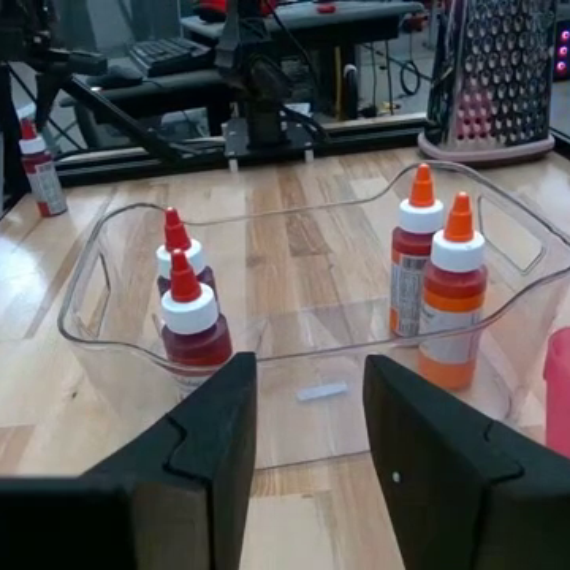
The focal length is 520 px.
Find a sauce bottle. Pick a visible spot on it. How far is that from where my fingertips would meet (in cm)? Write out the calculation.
Where the fingertips would meet: pixel (313, 374), depth ≈ 10.9 cm
Sauce bottle: pixel (41, 171), depth ≈ 63.4 cm
Forward = object depth − fingertip depth = 63.4 − 10.9 = 52.5 cm
Right of the fingertips ≈ -28.5 cm
Down from the fingertips ≈ -16.1 cm
Total distance = √(forward² + right² + down²) = √(52.5² + (-28.5)² + (-16.1)²) = 61.9 cm
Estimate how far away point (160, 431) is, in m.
0.07
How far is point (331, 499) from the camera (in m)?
0.27
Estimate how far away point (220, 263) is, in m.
0.50
